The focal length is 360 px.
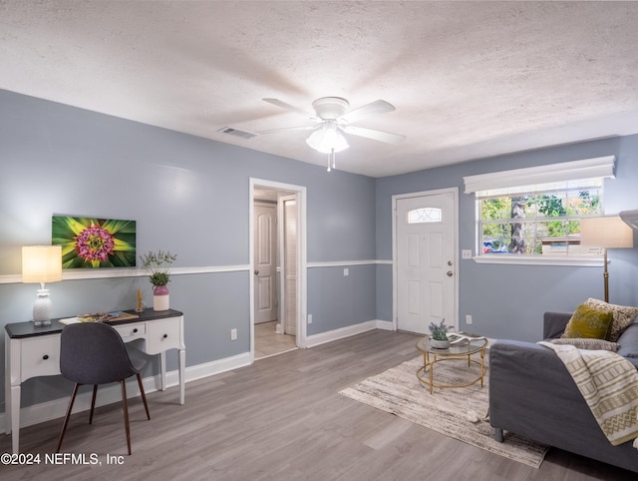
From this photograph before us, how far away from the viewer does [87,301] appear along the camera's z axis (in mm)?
2957

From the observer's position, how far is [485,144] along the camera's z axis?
158 inches

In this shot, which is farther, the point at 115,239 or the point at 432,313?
the point at 432,313

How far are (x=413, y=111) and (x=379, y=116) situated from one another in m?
0.29

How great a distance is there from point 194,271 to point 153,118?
1489 millimetres

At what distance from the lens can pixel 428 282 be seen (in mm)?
5227

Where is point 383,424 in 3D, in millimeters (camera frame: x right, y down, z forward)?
(485, 1386, 2680)

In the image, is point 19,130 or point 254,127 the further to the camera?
point 254,127

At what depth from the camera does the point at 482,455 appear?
2.26 m

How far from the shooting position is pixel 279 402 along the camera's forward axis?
3057 millimetres

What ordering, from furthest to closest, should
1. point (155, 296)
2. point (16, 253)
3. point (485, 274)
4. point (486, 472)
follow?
point (485, 274) → point (155, 296) → point (16, 253) → point (486, 472)

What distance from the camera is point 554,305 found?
13.4ft

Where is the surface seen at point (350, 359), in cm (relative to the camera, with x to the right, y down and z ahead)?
(37, 140, 418)

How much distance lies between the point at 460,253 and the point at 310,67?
11.6 ft

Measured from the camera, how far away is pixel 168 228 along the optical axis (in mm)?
3445

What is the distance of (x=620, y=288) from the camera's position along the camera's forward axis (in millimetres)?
3660

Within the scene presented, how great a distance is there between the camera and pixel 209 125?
3350mm

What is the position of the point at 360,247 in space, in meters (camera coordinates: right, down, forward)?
(0.65, 0.12, 5.56)

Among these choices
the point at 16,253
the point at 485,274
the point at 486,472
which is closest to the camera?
the point at 486,472

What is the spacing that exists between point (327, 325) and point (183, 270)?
226cm

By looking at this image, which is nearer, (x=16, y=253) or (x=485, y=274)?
(x=16, y=253)

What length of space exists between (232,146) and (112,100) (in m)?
1.35

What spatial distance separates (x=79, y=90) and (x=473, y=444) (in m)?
3.73
